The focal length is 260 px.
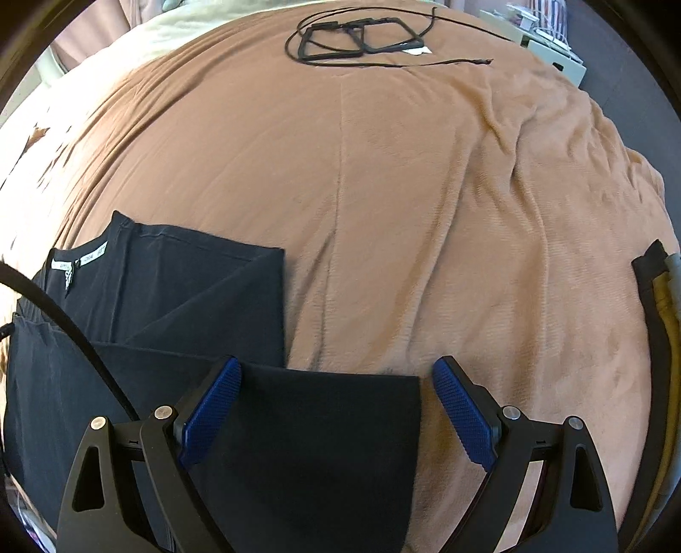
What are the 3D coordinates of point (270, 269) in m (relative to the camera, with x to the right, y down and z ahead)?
(-0.038, -0.010, 0.150)

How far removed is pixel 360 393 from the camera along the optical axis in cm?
12.1

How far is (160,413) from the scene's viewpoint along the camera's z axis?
0.069 m

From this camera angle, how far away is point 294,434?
0.118 metres

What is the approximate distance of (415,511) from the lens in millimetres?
104

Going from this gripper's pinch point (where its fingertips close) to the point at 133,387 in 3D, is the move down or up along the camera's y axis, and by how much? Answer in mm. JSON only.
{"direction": "down", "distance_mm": 30}

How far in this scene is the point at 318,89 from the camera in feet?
0.698

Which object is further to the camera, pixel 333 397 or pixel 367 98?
pixel 367 98

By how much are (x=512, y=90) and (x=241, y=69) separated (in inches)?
13.13

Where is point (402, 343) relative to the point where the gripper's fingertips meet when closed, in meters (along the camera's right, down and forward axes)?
(0.031, -0.009, 0.001)

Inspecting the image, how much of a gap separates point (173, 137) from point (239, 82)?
0.337 feet

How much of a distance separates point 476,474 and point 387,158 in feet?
0.690

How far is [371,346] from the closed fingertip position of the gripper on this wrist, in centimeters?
1.8

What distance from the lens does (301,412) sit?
0.397 ft

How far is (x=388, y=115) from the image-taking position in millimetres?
192

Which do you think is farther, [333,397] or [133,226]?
[133,226]

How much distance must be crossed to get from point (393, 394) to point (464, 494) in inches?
3.06

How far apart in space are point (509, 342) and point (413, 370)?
5.8 centimetres

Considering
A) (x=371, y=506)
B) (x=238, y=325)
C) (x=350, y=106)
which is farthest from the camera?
(x=350, y=106)

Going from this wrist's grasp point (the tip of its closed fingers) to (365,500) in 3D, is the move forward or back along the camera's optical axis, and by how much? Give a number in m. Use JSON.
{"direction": "back", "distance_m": 0.025}

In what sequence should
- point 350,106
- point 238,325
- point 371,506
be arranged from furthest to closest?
point 350,106 > point 238,325 > point 371,506

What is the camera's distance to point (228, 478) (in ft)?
0.370

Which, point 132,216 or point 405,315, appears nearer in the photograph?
point 405,315

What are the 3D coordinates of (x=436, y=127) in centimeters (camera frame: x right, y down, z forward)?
(8.0, -13.0, 18.2)

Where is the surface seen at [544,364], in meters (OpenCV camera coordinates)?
(0.118, 0.044, 0.117)

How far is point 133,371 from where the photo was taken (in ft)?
0.445

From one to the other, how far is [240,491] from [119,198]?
28.1cm
